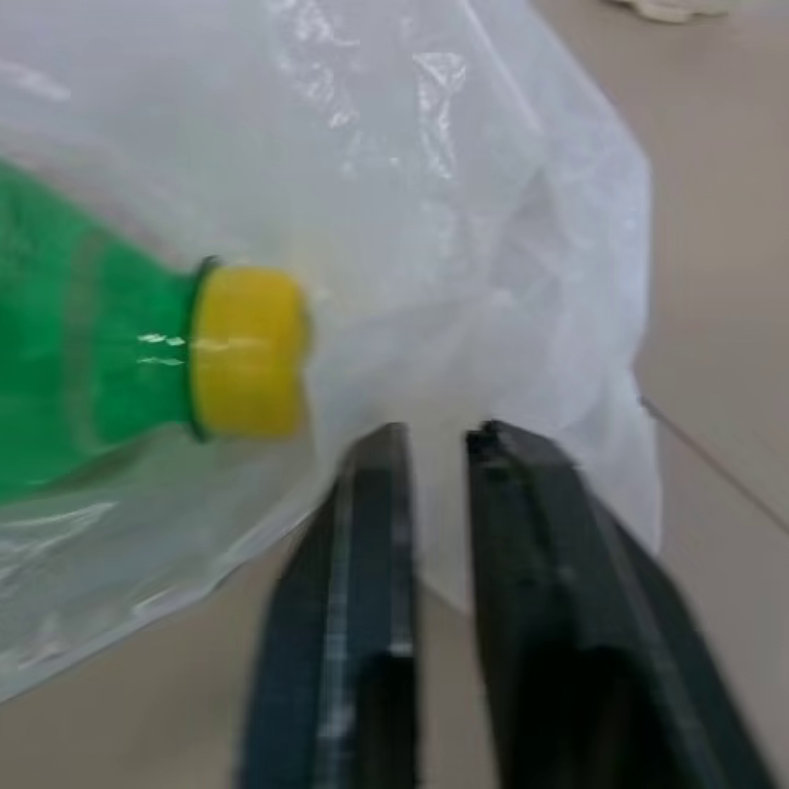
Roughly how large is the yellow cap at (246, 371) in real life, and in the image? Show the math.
True size ≈ 2.9 cm
Edges: (242, 436), (253, 266)
Size in the image = √((253 − 242)² + (436 − 266)²) = 170 px
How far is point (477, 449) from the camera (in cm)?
8.8
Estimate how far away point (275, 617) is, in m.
0.07
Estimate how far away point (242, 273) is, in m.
0.11
